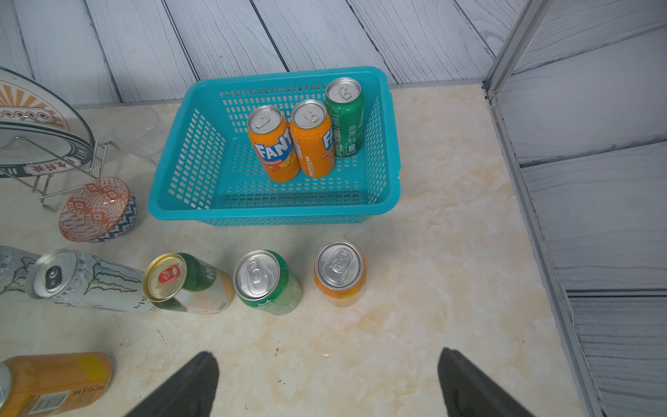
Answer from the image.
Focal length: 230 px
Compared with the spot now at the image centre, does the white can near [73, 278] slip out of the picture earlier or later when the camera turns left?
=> later
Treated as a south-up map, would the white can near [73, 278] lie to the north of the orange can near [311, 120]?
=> yes
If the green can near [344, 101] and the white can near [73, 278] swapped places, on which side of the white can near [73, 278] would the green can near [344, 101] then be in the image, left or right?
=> left
